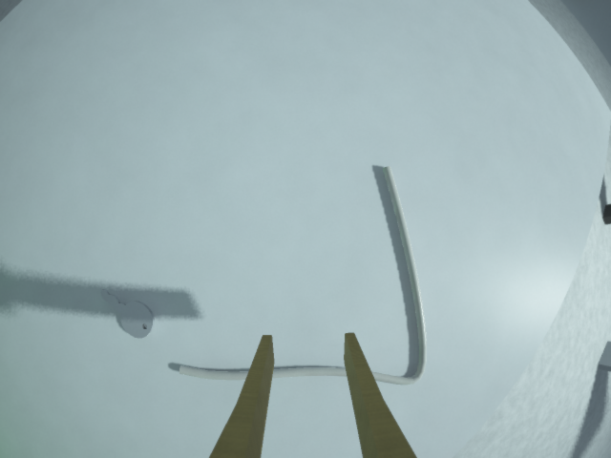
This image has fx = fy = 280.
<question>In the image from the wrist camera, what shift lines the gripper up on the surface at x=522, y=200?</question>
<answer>Right 0.212 m; up 0.071 m</answer>
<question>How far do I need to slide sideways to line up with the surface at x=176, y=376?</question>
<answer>Left 0.092 m</answer>
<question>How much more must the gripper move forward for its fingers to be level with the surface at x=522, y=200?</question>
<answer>0.101 m</answer>
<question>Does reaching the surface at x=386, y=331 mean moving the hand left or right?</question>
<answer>Right</answer>
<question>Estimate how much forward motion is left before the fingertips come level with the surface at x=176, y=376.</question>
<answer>0.026 m</answer>
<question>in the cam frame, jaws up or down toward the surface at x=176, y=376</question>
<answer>Down</answer>
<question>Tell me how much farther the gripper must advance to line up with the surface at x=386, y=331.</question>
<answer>0.053 m</answer>
